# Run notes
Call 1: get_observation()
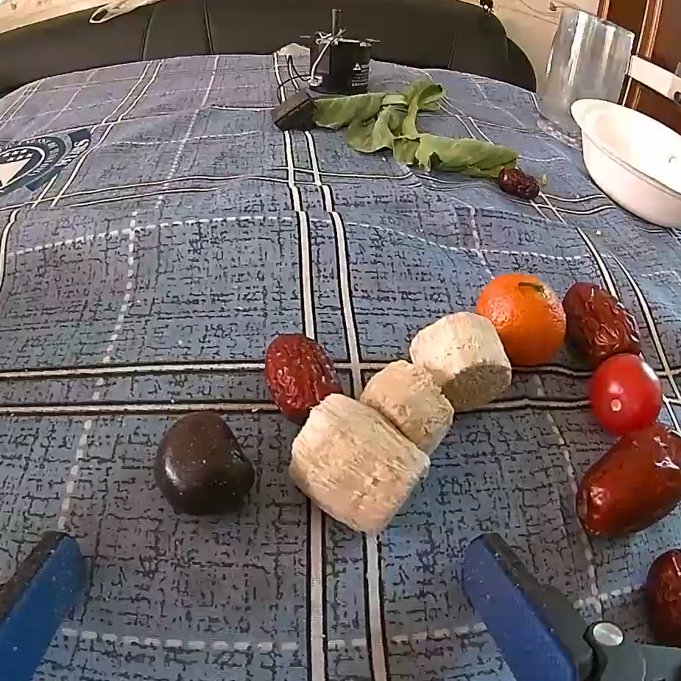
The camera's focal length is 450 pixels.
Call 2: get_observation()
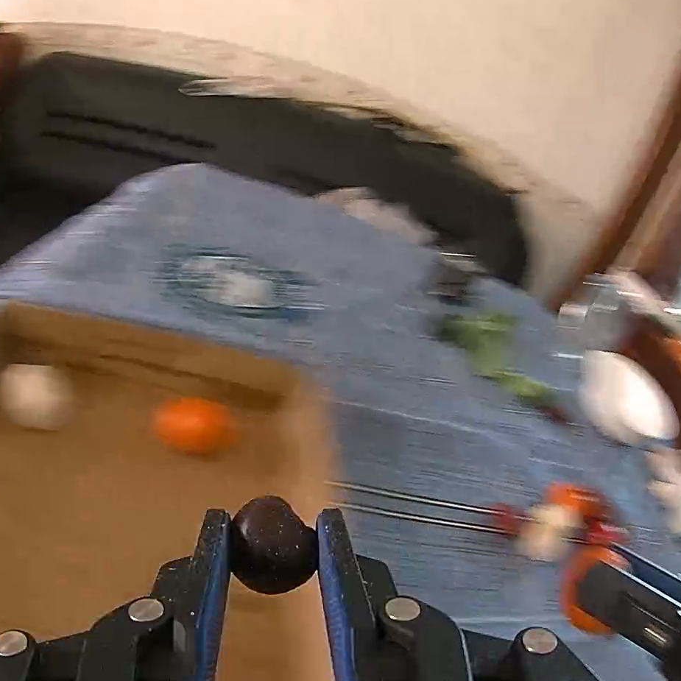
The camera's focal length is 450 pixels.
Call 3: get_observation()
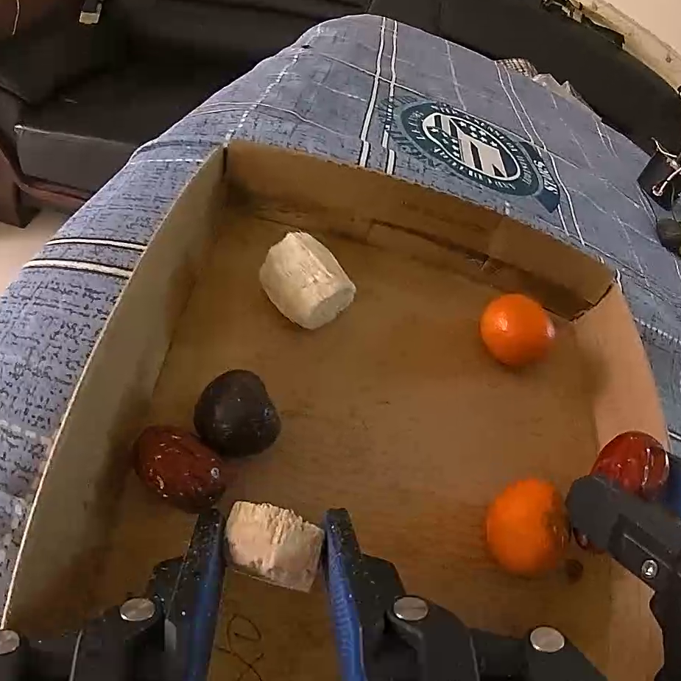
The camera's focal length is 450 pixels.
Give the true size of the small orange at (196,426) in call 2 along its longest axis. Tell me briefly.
Roughly 0.047 m.
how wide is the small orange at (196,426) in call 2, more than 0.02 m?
yes
